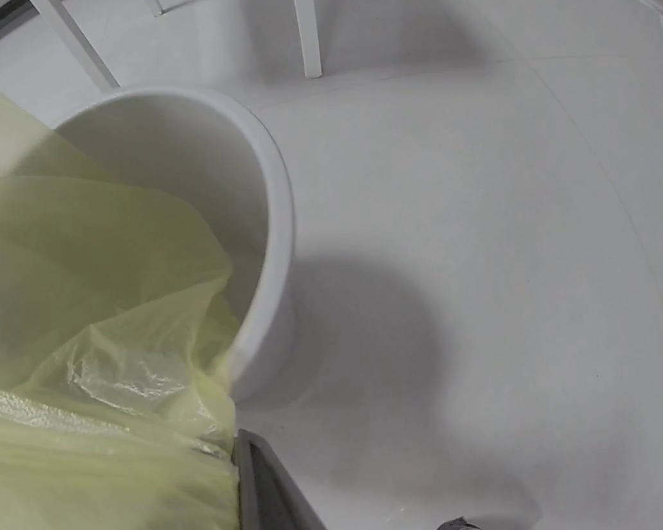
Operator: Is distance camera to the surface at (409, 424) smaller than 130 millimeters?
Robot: Nope.
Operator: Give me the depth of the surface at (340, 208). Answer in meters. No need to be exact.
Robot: 0.41 meters.
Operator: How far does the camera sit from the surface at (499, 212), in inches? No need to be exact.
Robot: 16 inches.
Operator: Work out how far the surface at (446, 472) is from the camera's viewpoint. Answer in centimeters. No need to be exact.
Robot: 31 centimeters.
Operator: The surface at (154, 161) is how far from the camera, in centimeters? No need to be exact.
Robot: 21 centimeters.
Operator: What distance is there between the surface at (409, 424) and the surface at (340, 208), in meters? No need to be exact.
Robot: 0.25 meters.
